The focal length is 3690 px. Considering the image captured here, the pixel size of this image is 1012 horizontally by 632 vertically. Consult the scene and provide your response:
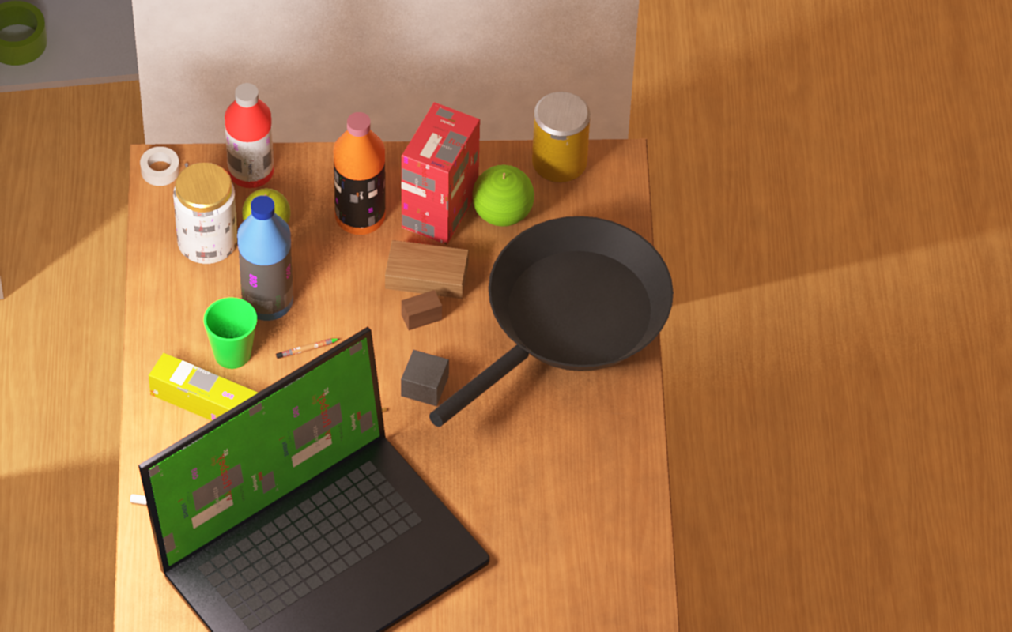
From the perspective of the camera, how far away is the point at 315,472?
462.8 centimetres

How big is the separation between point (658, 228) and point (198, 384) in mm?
1463

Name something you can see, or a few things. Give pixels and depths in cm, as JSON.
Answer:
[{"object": "cup", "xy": [231, 331], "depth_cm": 475.9}]

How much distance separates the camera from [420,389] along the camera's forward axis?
4.702m

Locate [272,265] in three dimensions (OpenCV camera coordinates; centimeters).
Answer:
(-29.7, -6.5, 469.4)

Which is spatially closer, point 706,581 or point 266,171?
point 266,171

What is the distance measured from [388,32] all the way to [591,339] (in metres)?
0.706

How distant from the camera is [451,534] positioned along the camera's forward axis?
4.599 meters

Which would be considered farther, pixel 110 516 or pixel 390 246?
pixel 110 516

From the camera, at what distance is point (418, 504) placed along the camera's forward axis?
462.3 cm

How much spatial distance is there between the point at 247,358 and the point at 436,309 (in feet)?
0.831

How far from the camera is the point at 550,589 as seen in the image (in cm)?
457.0

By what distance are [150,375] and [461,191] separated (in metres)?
0.484

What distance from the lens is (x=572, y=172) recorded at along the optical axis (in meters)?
4.915

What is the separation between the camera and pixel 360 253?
4.858m

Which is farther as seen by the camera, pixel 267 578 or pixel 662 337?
pixel 662 337

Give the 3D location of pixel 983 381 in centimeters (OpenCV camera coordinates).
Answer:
(75.2, 10.3, 581.8)

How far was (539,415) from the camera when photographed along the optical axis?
4718 millimetres
